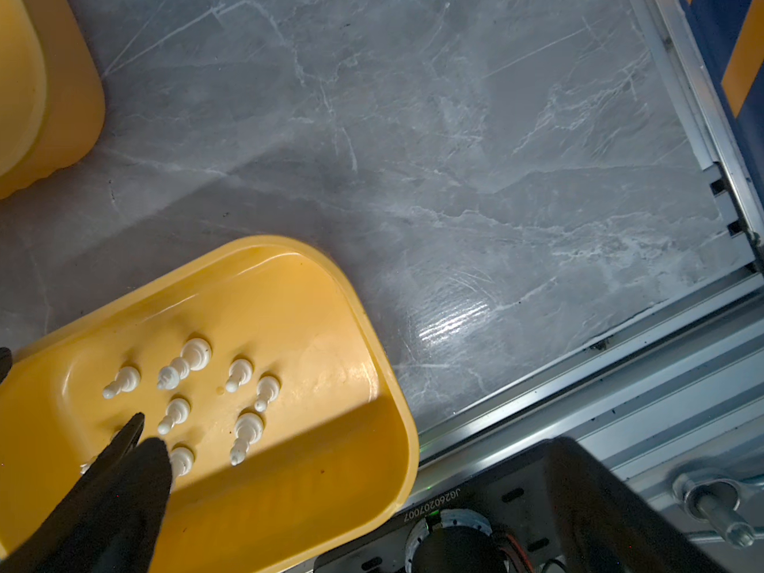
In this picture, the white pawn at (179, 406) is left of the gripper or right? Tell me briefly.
Left, judging by the image.
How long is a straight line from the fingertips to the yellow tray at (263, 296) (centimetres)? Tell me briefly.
Roughly 17.7 centimeters.
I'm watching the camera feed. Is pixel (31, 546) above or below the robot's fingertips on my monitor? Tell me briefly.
In the picture, pixel (31, 546) is below the robot's fingertips.
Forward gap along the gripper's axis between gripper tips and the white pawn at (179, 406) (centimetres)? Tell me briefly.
12.7 centimeters in the pointing direction.
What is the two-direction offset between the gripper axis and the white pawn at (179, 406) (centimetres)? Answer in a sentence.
Go 11.8 centimeters left and 12.9 centimeters down.
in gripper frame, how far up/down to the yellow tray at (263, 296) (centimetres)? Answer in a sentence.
The gripper should go 6.3 centimeters down.
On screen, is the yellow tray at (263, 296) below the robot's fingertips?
No.
